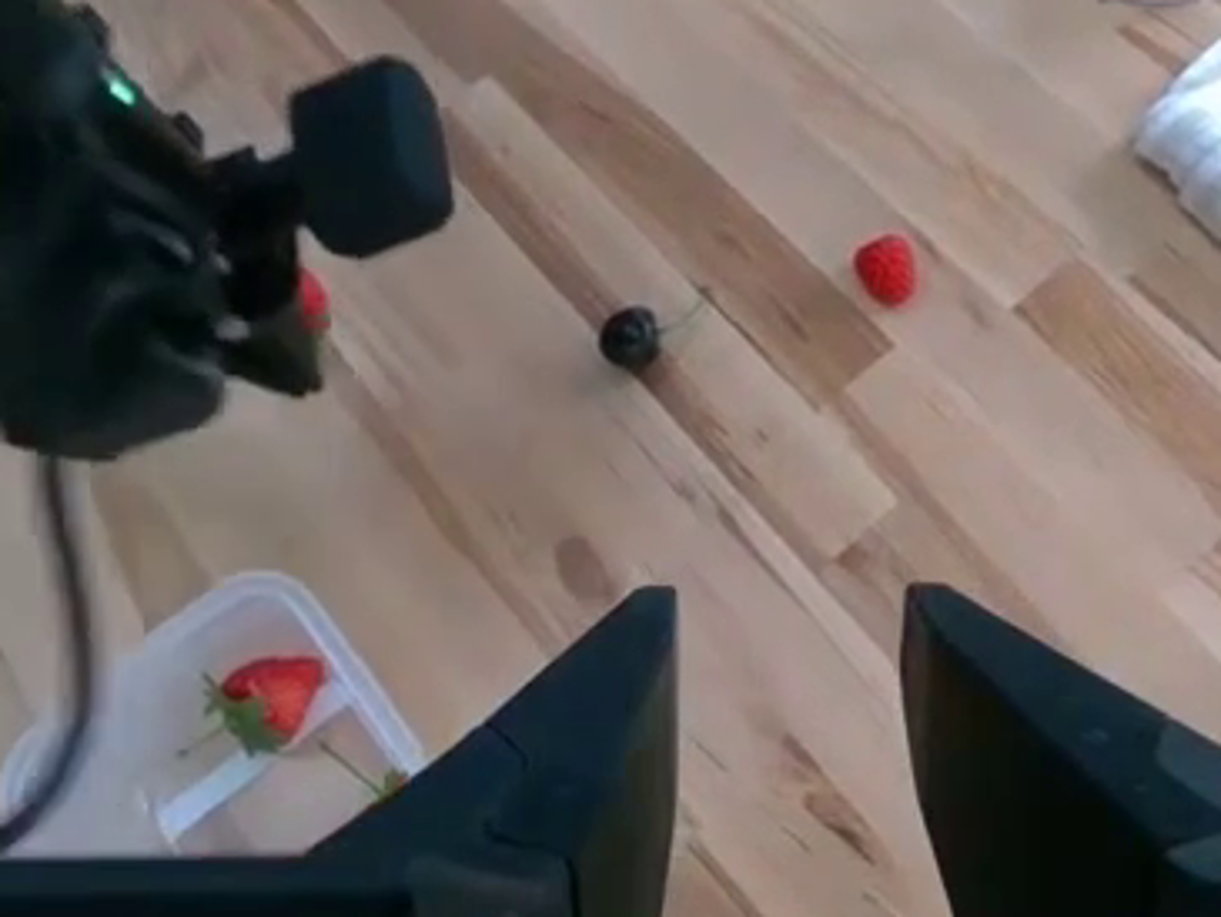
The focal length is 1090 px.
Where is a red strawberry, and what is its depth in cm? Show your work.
Pixel: (259, 704)
Edge pixels: (209, 711), (312, 700)
Size in the image = √((312 − 209)² + (711 − 700)²) = 104 px
Physical size ≈ 3.9 cm
Distance = focal length × physical size / size in the image = 1090 × 3.9 / 104 = 40.9 cm
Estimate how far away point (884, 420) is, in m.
0.432
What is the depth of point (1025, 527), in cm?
41.1
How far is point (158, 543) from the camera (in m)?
0.444
